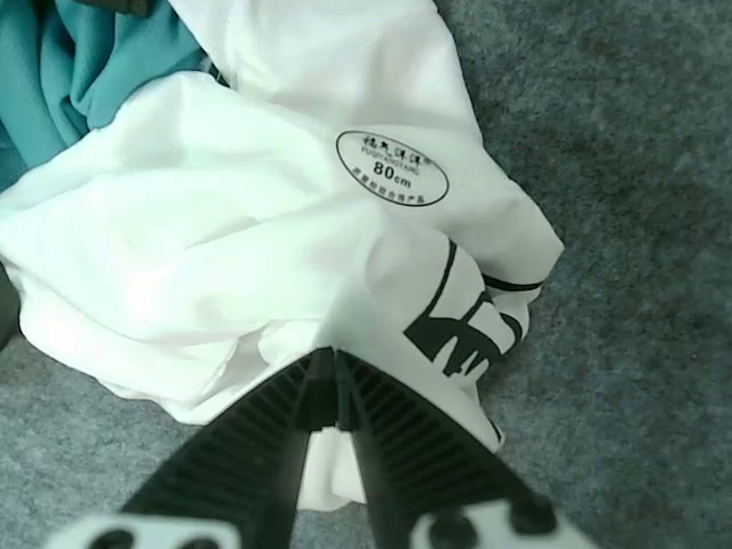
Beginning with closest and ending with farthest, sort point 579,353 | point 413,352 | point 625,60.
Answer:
point 413,352, point 625,60, point 579,353

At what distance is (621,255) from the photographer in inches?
7.88

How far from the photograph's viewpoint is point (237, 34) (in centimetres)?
14.3

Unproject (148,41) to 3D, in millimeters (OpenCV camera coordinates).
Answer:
(-59, -64, 141)

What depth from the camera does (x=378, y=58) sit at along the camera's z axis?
0.15 metres

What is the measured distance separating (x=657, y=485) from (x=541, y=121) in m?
0.17

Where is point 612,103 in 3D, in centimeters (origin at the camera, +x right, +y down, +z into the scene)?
(8.8, -6.2, 18.5)

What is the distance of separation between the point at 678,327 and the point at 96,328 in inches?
8.48

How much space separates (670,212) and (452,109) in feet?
0.32

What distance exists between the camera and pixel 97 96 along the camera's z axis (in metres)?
0.14

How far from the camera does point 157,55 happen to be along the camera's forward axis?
0.14 m

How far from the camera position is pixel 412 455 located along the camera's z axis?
0.09m

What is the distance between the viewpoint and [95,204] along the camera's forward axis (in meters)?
0.14

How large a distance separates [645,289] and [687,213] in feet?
0.11

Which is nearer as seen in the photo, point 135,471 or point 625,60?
point 625,60

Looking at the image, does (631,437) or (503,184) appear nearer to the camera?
(503,184)

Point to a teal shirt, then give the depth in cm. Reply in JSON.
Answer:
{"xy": [80, 69], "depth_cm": 13.9}

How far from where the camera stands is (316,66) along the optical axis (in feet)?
0.49
